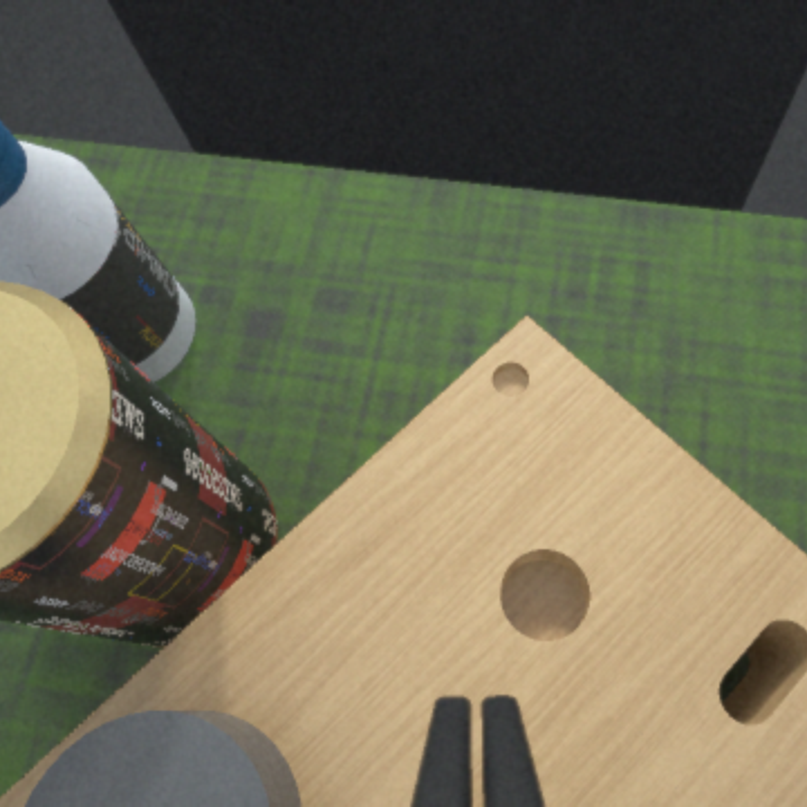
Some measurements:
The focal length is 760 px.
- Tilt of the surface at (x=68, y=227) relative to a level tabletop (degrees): 60
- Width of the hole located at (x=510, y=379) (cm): 1.1
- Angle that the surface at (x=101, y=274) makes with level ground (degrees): 90
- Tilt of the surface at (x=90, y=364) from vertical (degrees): 44
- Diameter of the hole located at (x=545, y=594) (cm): 2.3
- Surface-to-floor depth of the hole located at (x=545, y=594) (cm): 1.6
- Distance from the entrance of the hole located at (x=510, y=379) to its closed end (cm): 0.5
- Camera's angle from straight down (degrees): 23
